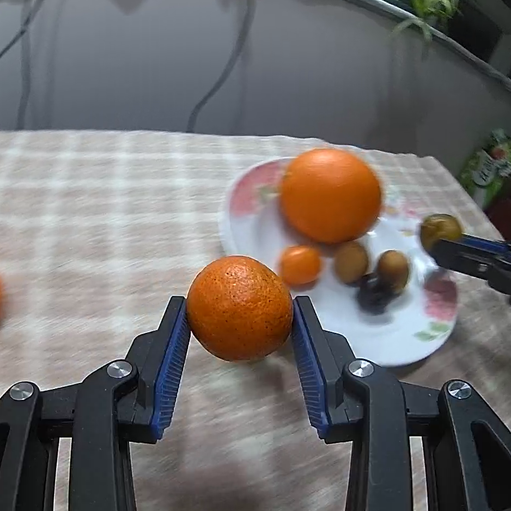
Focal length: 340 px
How wide does the orange at [239, 308] measure (centimeters)? Just the number.
Answer: 3.6
How far is the orange at [239, 308] from me, looking through this camera (centimeters)? Just the number.
Answer: 10.3
